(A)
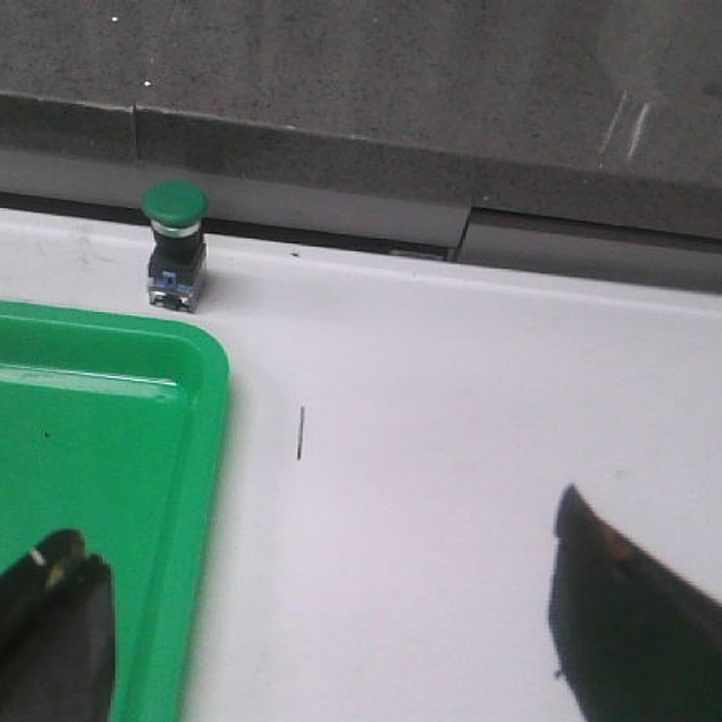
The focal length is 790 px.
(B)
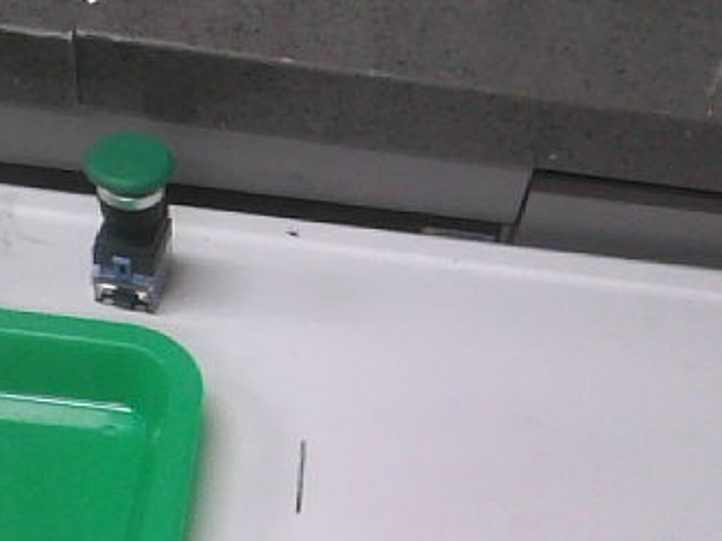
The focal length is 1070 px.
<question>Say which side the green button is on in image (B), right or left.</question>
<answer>left</answer>
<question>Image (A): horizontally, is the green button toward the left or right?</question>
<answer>left</answer>
